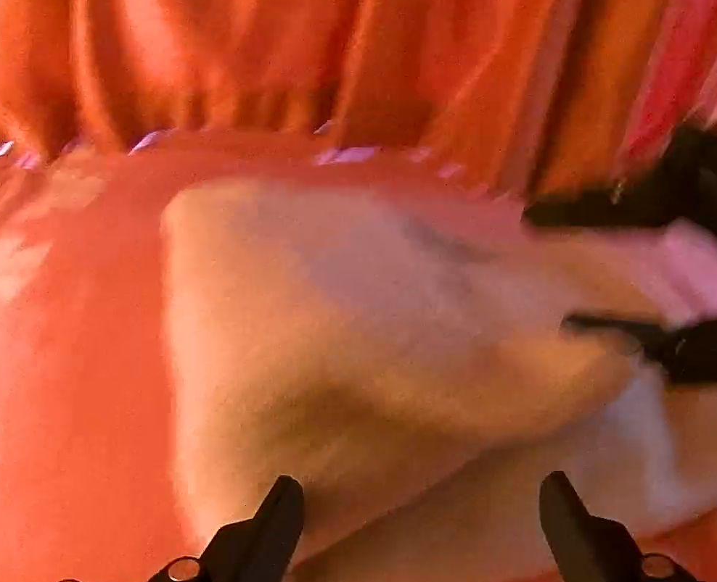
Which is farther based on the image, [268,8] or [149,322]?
[268,8]

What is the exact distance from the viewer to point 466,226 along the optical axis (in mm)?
423

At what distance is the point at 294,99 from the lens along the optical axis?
493 millimetres

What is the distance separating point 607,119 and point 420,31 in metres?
0.233

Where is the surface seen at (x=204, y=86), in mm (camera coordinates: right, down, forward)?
(-180, -238, 452)

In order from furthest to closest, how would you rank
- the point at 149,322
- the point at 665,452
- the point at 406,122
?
the point at 406,122 > the point at 149,322 > the point at 665,452

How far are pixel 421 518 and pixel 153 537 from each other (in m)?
0.119

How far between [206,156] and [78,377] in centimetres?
32.0

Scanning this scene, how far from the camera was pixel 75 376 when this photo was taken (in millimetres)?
216

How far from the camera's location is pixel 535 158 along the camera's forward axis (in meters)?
0.494

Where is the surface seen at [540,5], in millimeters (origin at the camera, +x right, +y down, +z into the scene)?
(169, -307, 365)

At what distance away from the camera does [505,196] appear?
49.8 centimetres

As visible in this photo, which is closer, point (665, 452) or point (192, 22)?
point (665, 452)

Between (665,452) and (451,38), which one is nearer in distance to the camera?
(665,452)

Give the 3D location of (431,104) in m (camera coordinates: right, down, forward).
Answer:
(0.080, -0.228, 0.499)

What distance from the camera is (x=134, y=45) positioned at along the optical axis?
1.278ft

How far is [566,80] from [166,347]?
19.24 inches

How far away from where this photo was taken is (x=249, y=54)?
0.437 metres

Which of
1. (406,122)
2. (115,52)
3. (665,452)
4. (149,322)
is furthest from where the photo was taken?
(406,122)

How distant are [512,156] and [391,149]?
0.494 feet

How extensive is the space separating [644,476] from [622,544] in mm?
160

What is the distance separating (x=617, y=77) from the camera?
0.406 metres

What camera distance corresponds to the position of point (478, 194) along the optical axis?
49.7 cm
